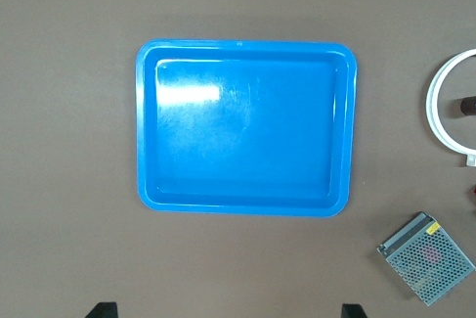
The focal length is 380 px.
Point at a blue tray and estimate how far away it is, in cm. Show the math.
Position in the image: (244, 122)
Endpoints: (137, 123), (352, 131)
Span in pixels = √((352 − 137)² + (131 − 123)²) = 215 px
Real span ≈ 33.4 cm
Depth = focal length × real span / span in pixels = 380 × 33.4 / 215 = 59.0 cm
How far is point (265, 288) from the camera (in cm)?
65.4
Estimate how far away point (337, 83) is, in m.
0.589
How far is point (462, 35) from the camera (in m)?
0.580
